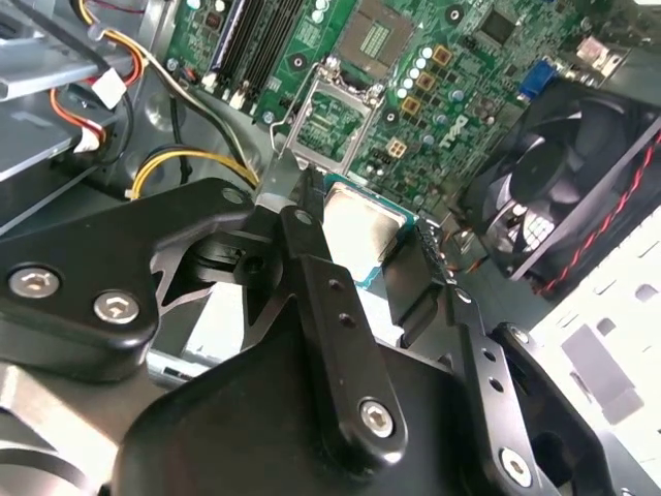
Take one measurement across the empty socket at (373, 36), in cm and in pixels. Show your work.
True size: about 3.9 cm
Edges: (350, 23), (402, 53)
Apparent size = sqrt((402 - 350)^2 + (53 - 23)^2) = 60 px
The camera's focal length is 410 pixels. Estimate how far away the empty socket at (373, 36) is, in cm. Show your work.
Distance = focal length * true size / apparent size = 410 * 3.9 / 60 = 26.6 cm
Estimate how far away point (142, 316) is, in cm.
6.5
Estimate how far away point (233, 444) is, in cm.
5.7
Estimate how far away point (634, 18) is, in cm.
21.5
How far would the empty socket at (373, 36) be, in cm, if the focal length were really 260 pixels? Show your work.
Distance = focal length * true size / apparent size = 260 * 3.9 / 60 = 16.9 cm
